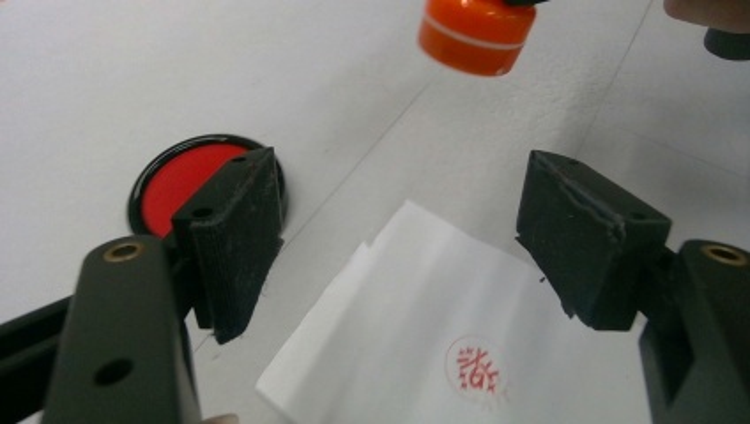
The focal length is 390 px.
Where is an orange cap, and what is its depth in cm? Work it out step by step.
Position in the image: (474, 30)
Edges: (421, 25), (522, 43)
Size in the image = sqrt((522 - 421)**2 + (43 - 25)**2) = 103 px
Actual size ~ 2.4 cm
Depth = focal length * actual size / size in the image = 390 * 2.4 / 103 = 9.1 cm
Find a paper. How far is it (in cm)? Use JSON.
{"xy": [436, 340], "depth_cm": 14.9}
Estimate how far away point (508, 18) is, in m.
0.085
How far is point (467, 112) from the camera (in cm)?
21.8
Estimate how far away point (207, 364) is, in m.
0.143
